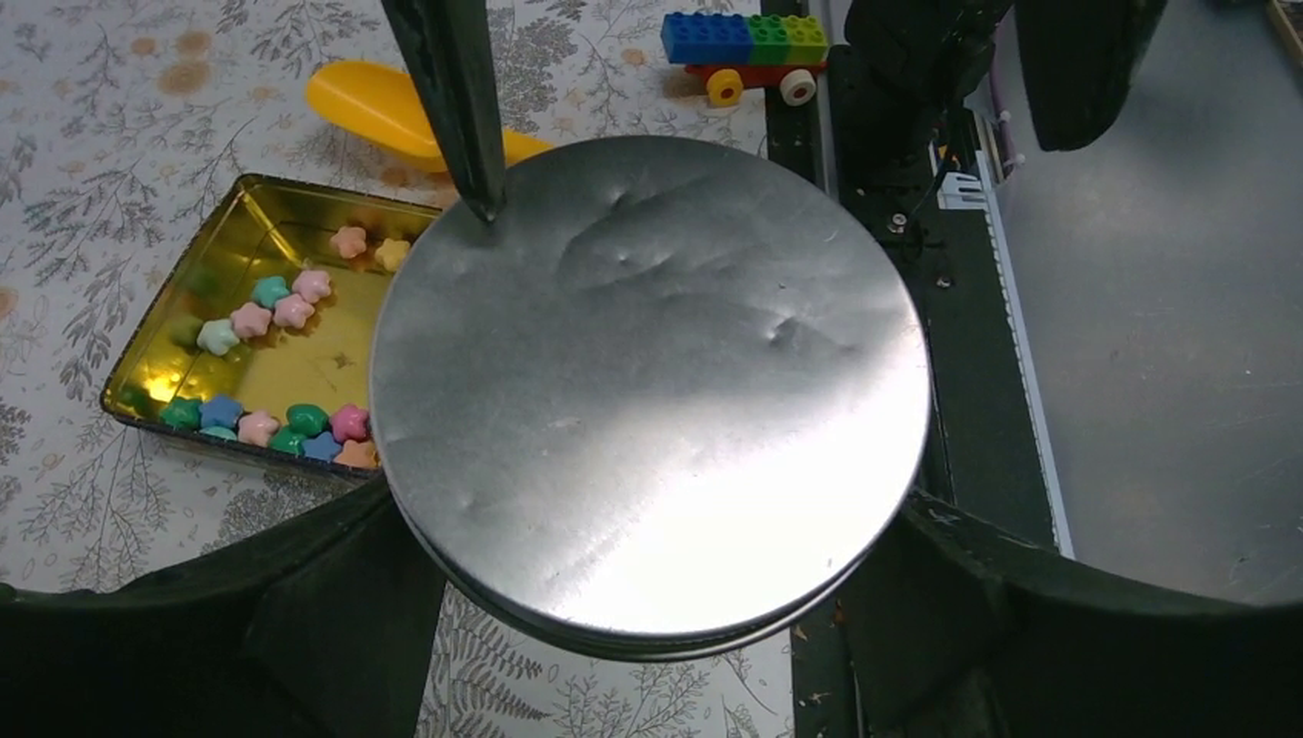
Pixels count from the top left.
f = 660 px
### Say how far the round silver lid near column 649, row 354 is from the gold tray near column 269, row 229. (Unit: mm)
approx. 448 millimeters

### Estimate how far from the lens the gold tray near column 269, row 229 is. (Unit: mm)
approx. 446 millimeters

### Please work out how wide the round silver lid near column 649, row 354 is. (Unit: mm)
approx. 79 millimeters

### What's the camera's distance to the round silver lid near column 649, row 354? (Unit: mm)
approx. 95 millimeters

